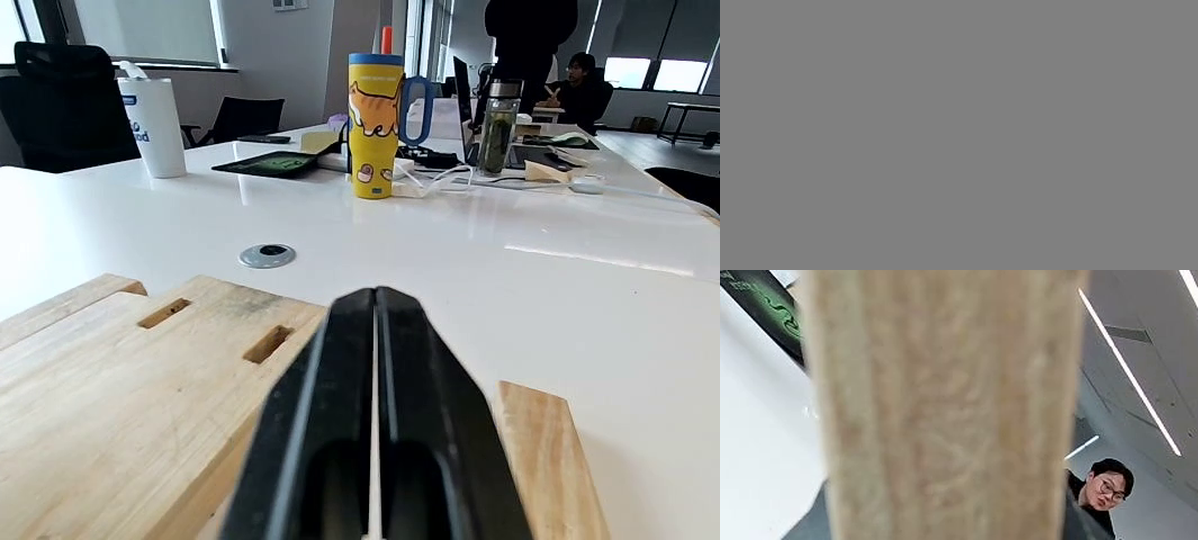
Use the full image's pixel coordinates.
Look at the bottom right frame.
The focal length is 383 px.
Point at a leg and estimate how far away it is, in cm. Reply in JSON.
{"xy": [933, 422], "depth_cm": 4.8}
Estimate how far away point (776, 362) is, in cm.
52.0
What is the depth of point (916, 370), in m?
0.046
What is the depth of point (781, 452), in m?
0.385
